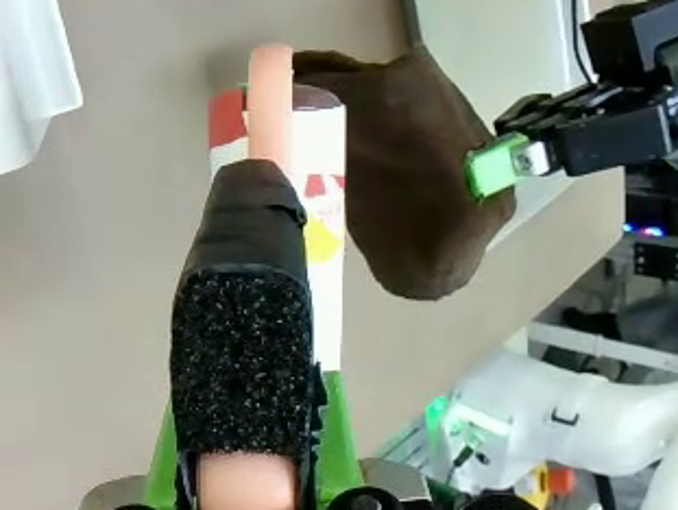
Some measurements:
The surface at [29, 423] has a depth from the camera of 0.418 metres.
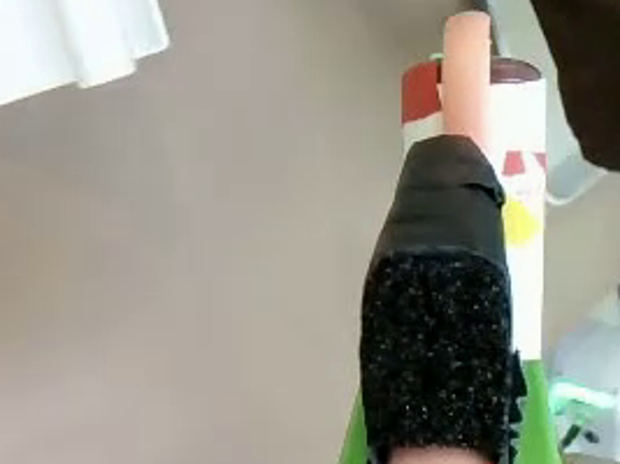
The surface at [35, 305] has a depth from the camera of 0.421 metres.
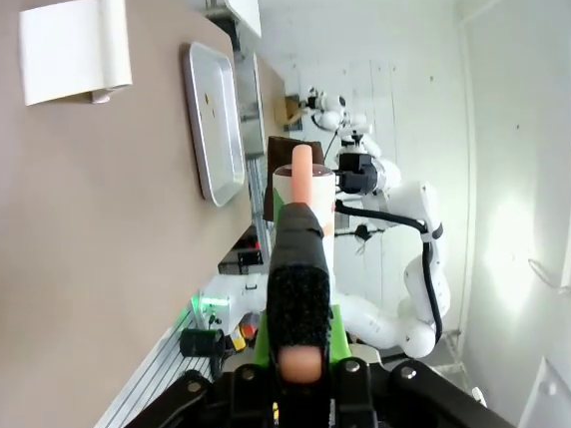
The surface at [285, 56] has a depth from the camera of 4.076 metres.
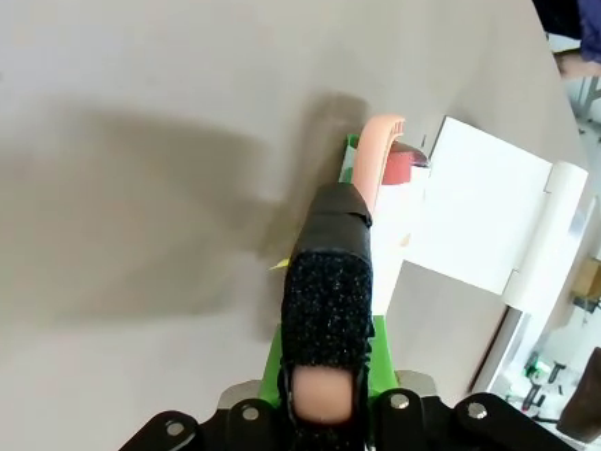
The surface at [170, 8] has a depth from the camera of 0.150 metres.
